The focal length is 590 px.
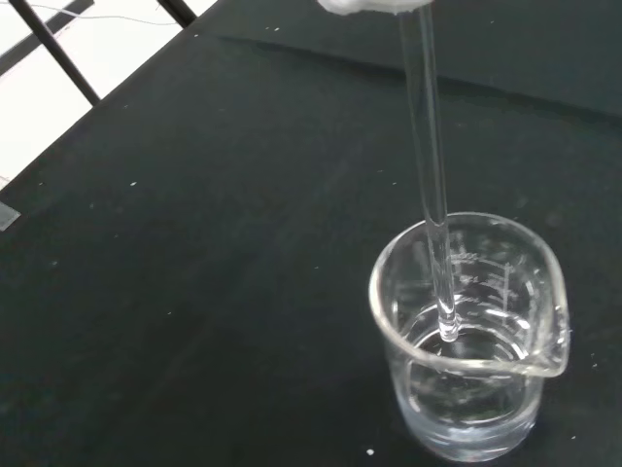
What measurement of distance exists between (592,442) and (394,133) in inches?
9.02

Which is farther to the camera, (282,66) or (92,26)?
(92,26)

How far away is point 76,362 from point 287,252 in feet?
0.456

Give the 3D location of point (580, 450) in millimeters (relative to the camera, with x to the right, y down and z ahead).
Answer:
(117, 95, 262)

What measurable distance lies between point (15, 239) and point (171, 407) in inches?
7.80

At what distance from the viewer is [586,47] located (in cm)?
42.2

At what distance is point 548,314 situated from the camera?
0.687 feet

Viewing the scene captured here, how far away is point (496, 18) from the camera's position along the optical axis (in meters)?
0.466

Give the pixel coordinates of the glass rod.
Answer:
[428, 174]

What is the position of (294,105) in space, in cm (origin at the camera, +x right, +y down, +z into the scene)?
(-1.4, -9.9, 45.5)

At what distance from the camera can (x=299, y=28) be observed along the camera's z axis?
0.518m

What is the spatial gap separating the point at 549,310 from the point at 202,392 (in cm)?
18.9

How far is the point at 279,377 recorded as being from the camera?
31.5 cm

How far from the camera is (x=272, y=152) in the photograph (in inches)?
16.83

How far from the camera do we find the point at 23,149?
1769 mm

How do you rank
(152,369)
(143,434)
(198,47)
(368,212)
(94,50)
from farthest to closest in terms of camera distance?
(94,50) > (198,47) > (368,212) > (152,369) > (143,434)

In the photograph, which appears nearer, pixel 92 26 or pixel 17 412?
pixel 17 412

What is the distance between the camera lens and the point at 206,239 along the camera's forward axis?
0.389 m
